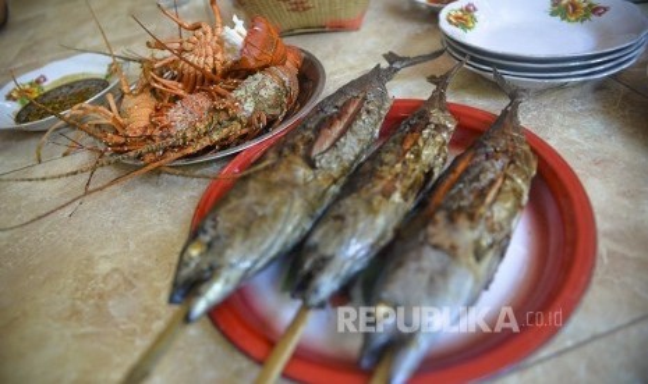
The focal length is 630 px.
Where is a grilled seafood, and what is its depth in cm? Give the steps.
Position in the image: (283, 189)
Opposite edges: (180, 301), (439, 50)
Apparent span = sqrt((439 - 180)^2 + (301 - 50)^2) = 361 px
Physical span: about 30.2 cm
Distance from the camera = focal length * physical span / apparent span = 630 * 30.2 / 361 = 52.7 cm
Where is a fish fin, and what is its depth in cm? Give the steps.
Position in the image: (410, 60)
Opposite edges: (388, 61), (445, 50)
Apparent span = sqrt((445 - 388)^2 + (61 - 50)^2) = 58 px
Physical span: about 6.7 cm
Distance from the camera = focal length * physical span / apparent span = 630 * 6.7 / 58 = 72.8 cm
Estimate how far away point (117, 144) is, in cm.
66.6
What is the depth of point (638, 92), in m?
0.674
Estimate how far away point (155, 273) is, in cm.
57.3
